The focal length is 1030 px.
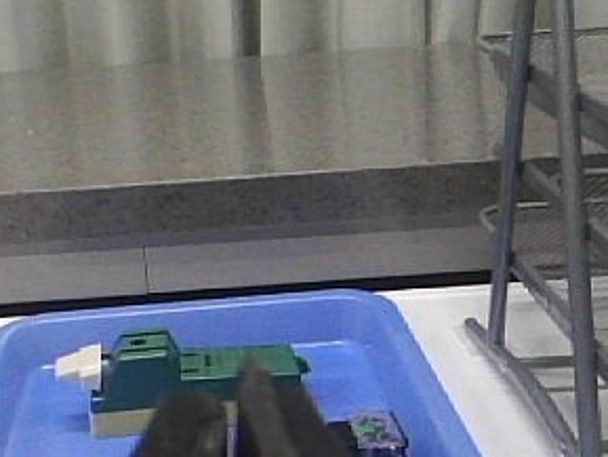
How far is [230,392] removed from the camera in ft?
1.885

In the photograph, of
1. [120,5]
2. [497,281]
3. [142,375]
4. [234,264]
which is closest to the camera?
[142,375]

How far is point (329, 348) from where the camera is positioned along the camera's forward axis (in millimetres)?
678

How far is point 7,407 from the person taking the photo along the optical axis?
0.600 meters

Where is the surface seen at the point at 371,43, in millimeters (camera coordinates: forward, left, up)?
(1326, -85, 237)

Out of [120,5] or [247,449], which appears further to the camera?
[120,5]

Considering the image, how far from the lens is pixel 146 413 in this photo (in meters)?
0.577

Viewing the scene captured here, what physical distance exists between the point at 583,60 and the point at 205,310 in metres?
0.295

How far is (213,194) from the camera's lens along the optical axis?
2.452 ft

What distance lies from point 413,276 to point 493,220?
0.100 meters

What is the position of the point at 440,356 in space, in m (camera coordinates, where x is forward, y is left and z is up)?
(0.671, -0.087, -0.082)

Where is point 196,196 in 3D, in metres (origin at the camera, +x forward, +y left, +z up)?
(0.747, 0.078, 0.023)

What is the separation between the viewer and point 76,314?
0.676m

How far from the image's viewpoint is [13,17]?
1286mm

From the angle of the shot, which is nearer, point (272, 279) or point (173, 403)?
point (173, 403)

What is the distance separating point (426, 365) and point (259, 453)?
0.497 m

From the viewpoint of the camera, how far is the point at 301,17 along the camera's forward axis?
4.389 feet

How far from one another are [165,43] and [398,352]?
0.846 m

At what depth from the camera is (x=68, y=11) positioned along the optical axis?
133.5cm

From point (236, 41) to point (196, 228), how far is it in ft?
2.029

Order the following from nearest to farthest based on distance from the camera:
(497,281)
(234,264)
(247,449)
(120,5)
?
(247,449) < (497,281) < (234,264) < (120,5)

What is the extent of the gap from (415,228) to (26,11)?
73.9 cm
